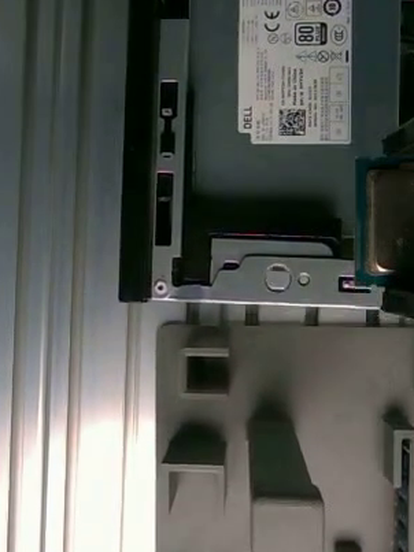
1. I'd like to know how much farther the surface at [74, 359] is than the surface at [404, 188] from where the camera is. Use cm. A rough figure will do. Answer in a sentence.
The additional distance from the camera to the surface at [74, 359], beyond the surface at [404, 188], is 22 cm.
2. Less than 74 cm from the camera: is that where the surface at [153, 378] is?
yep
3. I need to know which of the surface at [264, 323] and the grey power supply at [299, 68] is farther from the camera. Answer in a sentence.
Seen from the camera, of the surface at [264, 323] and the grey power supply at [299, 68] the further one is the surface at [264, 323].
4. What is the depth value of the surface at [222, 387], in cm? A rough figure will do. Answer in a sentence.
The distance between the lens and the surface at [222, 387] is 33 cm.
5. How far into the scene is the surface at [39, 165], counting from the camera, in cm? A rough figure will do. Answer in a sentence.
Relative to the camera, the surface at [39, 165] sits at a depth of 37 cm.
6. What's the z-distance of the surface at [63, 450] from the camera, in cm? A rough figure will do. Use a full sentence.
The camera's distance to the surface at [63, 450] comes out to 38 cm.
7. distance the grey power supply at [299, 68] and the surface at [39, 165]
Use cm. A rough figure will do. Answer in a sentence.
As the crow flies, the grey power supply at [299, 68] to the surface at [39, 165] is 23 cm.
